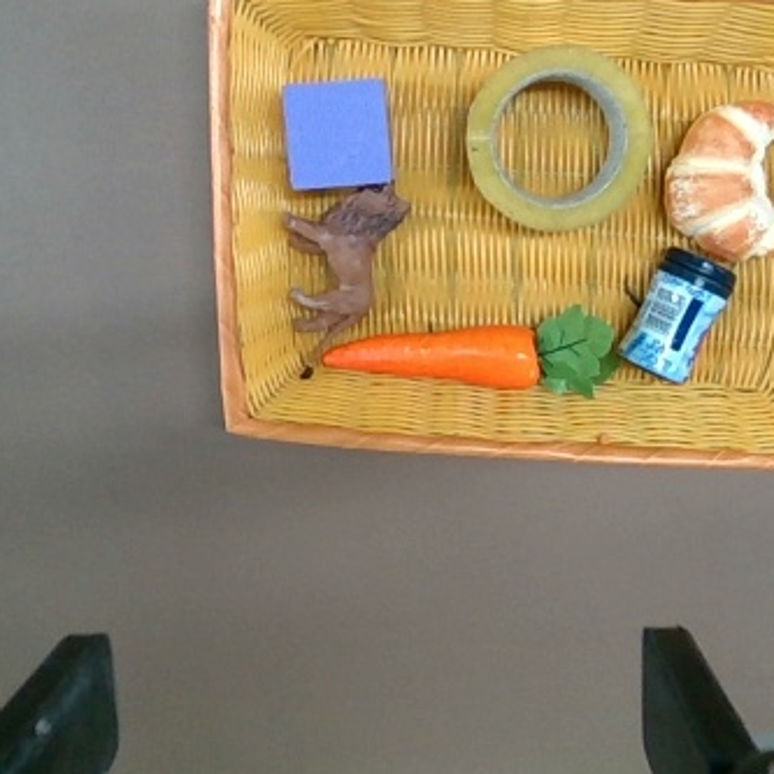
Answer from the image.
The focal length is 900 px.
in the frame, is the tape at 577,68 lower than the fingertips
no

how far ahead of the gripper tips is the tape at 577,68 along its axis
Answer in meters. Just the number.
0.390

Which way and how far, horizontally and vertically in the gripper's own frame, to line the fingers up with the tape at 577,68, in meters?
right by 0.096, up by 0.163

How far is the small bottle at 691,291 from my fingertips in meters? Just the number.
0.434

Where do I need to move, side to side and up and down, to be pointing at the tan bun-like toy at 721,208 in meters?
right by 0.186, up by 0.081

